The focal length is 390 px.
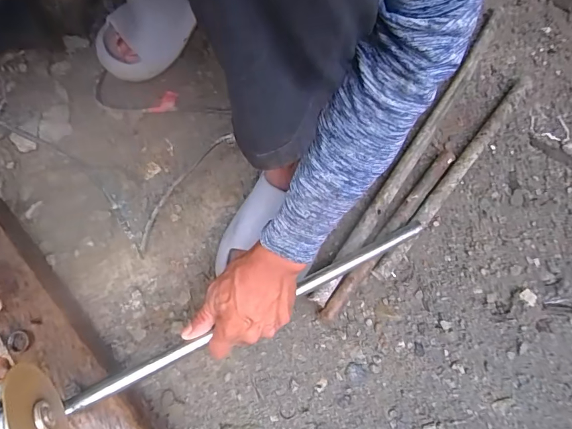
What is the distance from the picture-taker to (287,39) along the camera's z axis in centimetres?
20.3

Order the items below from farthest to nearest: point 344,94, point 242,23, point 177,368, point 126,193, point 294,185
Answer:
point 126,193 → point 177,368 → point 294,185 → point 344,94 → point 242,23

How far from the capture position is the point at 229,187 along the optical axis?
0.569m

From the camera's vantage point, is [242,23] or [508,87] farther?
[508,87]

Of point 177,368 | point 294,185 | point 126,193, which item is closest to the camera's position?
point 294,185

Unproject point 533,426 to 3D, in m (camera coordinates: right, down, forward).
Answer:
(0.297, 0.254, 0.443)

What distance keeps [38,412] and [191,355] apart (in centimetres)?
18.8

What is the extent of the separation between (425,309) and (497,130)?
29.2cm

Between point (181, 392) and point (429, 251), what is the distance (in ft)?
1.241

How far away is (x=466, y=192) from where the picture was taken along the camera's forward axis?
0.558 m

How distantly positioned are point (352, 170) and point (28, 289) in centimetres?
39.9

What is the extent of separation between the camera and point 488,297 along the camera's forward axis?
51.1 cm

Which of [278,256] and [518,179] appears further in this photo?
[518,179]

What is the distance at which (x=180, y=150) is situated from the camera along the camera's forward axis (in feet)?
1.908

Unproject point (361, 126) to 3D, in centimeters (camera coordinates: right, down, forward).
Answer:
(6.2, -7.0, 31.6)

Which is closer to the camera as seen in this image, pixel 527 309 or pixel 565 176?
pixel 527 309

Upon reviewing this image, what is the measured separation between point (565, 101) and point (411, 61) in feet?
1.522

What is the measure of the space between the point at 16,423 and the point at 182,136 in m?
0.401

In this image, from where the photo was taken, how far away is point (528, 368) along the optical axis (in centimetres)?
46.7

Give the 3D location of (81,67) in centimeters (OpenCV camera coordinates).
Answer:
(-31.8, -22.9, 63.6)

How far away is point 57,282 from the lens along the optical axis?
1.719 feet

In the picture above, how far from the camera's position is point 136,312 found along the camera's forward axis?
0.507 m

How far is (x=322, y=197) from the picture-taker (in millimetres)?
359
